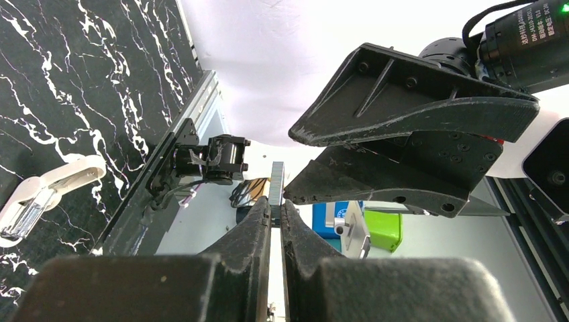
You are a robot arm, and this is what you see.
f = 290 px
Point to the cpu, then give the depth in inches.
No cpu in view, so I can't say.
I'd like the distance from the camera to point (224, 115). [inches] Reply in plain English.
Somewhere near 33.0 inches.
